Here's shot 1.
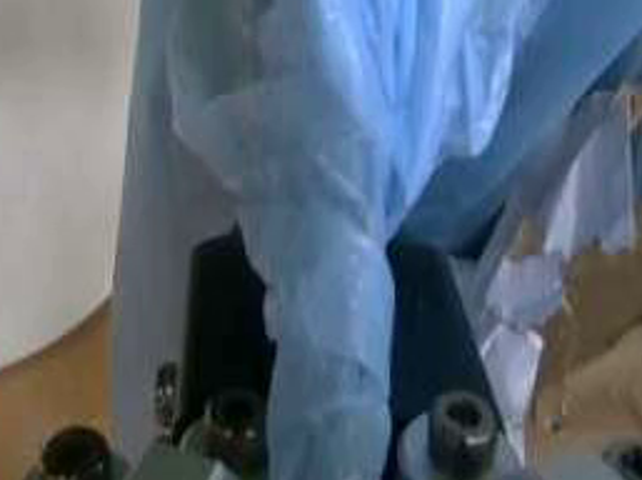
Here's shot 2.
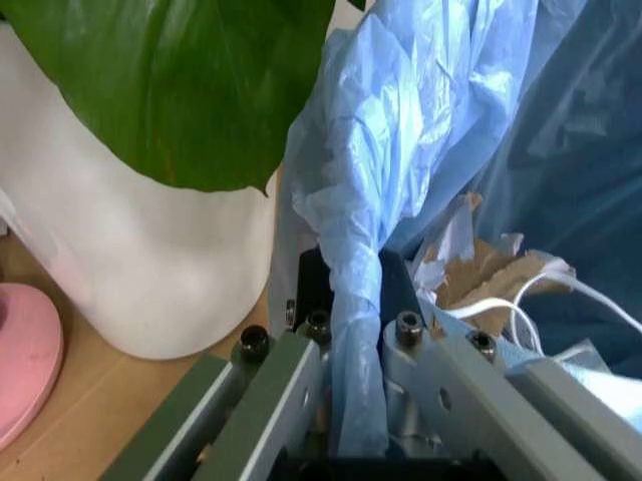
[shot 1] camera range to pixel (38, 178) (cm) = 42.0
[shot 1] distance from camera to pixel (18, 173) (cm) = 40.9
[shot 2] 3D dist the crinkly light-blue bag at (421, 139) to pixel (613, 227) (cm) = 13.8
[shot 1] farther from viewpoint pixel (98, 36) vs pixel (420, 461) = pixel (98, 36)
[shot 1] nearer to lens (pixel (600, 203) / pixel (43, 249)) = pixel (600, 203)
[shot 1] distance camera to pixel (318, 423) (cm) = 9.1
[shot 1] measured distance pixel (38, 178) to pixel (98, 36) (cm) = 7.0
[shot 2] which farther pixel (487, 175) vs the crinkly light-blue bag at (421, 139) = pixel (487, 175)
